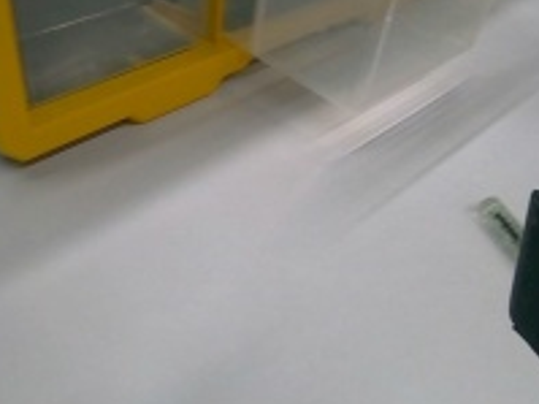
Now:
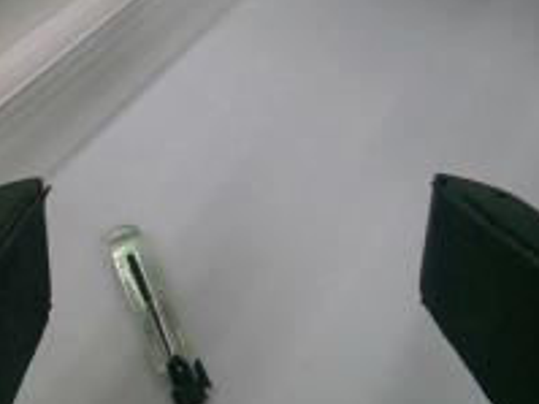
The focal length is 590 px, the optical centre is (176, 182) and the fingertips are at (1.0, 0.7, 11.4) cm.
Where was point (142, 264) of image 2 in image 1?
[507, 218]
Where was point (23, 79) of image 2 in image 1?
[389, 123]
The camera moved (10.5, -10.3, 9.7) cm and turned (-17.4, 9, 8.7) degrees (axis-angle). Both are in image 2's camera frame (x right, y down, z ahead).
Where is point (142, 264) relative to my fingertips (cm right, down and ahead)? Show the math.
Same point in image 1: (507, 218)
Lens distortion: small
Without the rotation = (507, 218) rotated by (17.4, -9, -8.7) degrees = (392, -3)
Disparity in y = -3 - 264 = -267 px
Pixels from centre = -3 - 182 = -185 px
Depth = (focal length * move down - pixels from centre * move ahead) / disparity = (590 * (-10.3) - (-185) * 9.7) / (-267) = (-6077 - (-1794.5)) / (-267) = -4282.5 / (-267) = 16.0 cm
Right of the camera = (x - centre x) * depth / focal length = (142 - 176) * 16.0 / 590 = -0.9 cm
Down from the camera = (y - centre y) * depth / focal length = (264 - 182) * 16.0 / 590 = 2.2 cm
From the fingertips = (right, down, depth) - fingertips = (-0.9, 2.2, 16.0) - (1.0, 0.7, 11.4) = (-1.9, 1.5, 4.6) cm
Between the fingers? no
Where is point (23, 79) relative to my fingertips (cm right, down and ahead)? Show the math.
Same point in image 1: (389, 123)
Lens distortion: small
Without the rotation = (389, 123) rotated by (17.4, -9, -8.7) degrees = (277, -90)
Disparity in x = 277 - 23 = 254 px
Pixels from centre = 277 - 176 = 101 px
Depth = (focal length * move right - pixels from centre * move ahead) / disparity = (590 * 10.5 - 101 * 9.7) / 254 = (6195 - 979.7) / 254 = 5215.3 / 254 = 20.5 cm
Right of the camera = (x - centre x) * depth / focal length = (23 - 176) * 20.5 / 590 = -5.3 cm
Down from the camera = (y - centre y) * depth / focal length = (79 - 182) * 20.5 / 590 = -3.6 cm
From the fingertips = (right, down, depth) - fingertips = (-5.3, -3.6, 20.5) - (1.0, 0.7, 11.4) = (-6.3, -4.3, 9.1) cm
Between the fingers? no
